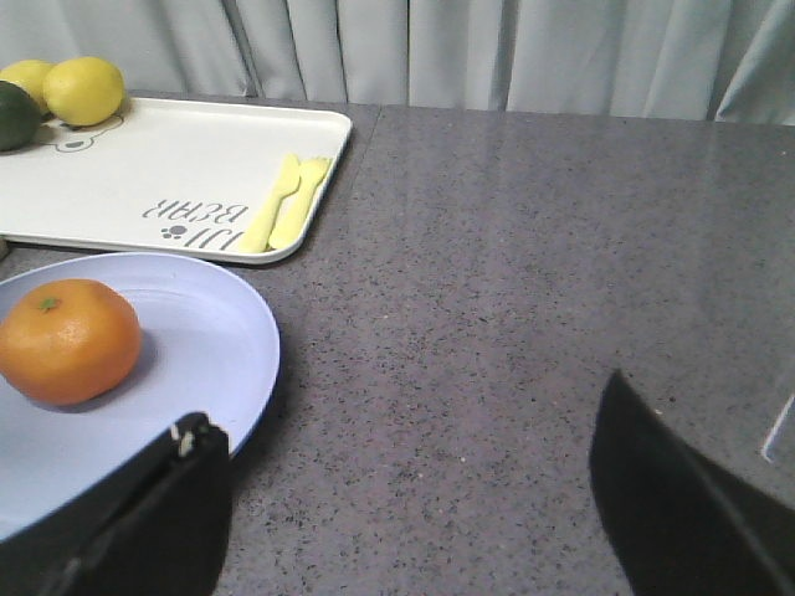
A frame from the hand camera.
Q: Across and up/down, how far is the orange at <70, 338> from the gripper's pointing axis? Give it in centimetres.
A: left by 17.7; down by 7.2
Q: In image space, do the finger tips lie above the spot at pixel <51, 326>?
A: no
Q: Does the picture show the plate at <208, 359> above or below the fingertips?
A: above
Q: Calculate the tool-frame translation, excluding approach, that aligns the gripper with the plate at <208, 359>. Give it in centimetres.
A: left by 12.2; down by 10.9
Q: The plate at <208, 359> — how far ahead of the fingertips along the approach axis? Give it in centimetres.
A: 24.6
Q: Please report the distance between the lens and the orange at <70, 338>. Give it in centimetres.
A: 32.9
